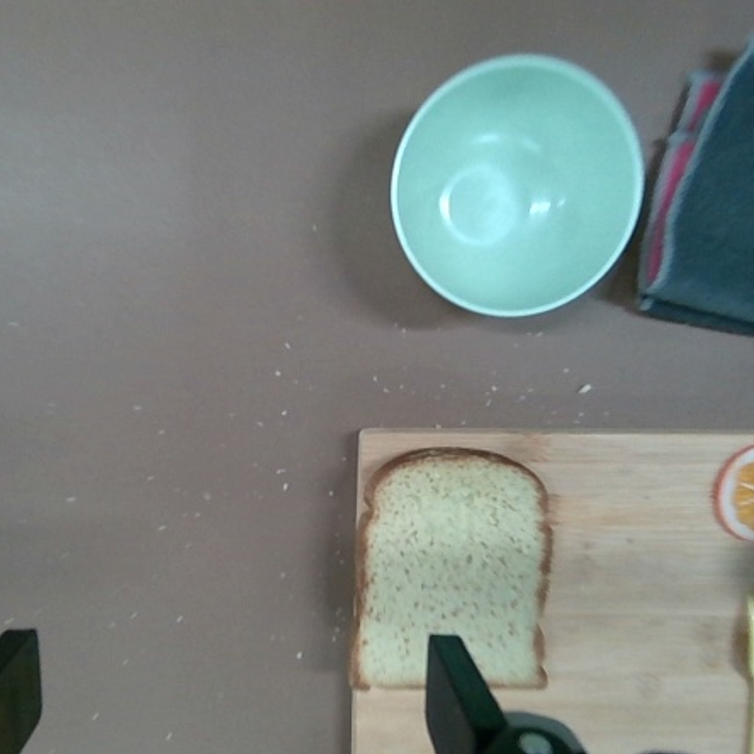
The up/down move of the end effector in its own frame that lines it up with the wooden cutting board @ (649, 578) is 6cm down.
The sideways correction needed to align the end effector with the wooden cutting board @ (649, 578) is 23cm to the right.
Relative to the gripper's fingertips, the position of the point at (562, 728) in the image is lower.
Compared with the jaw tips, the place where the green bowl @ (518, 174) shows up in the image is higher.
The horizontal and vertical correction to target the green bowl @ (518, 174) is 14cm to the right and 16cm up.
